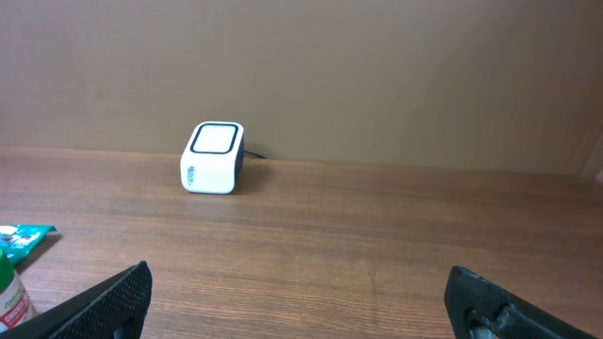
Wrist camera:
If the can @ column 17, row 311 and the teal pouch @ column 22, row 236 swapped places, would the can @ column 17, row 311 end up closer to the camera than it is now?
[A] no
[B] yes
[A]
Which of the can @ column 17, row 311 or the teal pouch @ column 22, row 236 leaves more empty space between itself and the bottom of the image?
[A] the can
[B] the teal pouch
[B]
